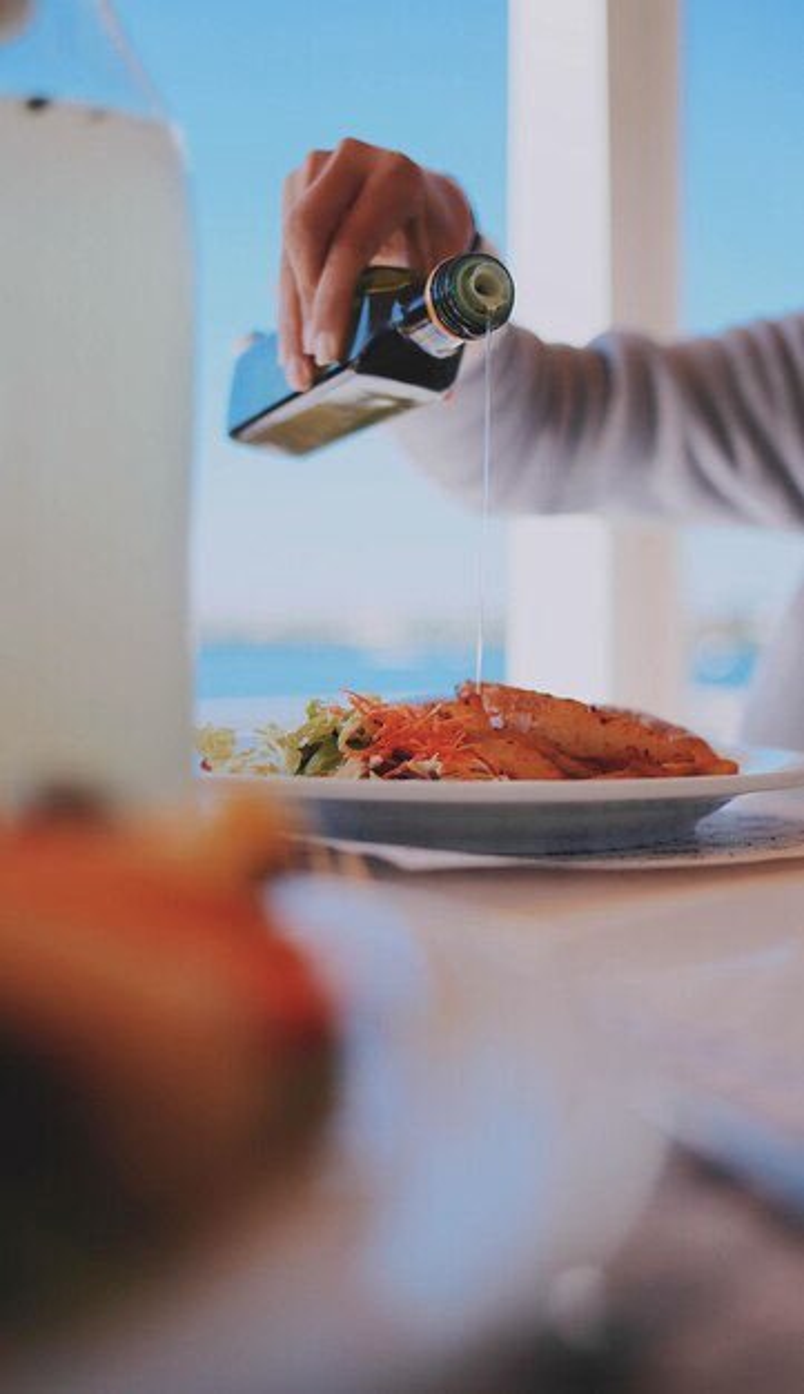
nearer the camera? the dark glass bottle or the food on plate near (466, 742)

the food on plate

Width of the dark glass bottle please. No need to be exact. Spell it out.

six centimetres

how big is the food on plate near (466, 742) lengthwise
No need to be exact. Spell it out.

twenty-one centimetres

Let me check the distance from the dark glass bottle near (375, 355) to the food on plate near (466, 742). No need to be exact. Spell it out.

twenty-nine centimetres

